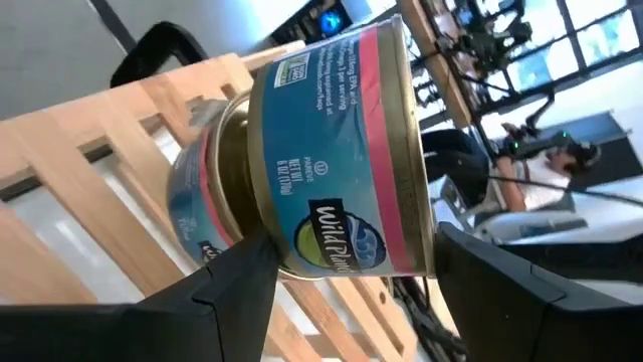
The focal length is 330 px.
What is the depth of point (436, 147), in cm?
185.5
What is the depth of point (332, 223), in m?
0.091
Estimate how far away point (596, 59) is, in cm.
263.2
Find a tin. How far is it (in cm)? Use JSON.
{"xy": [338, 174], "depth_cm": 8.7}
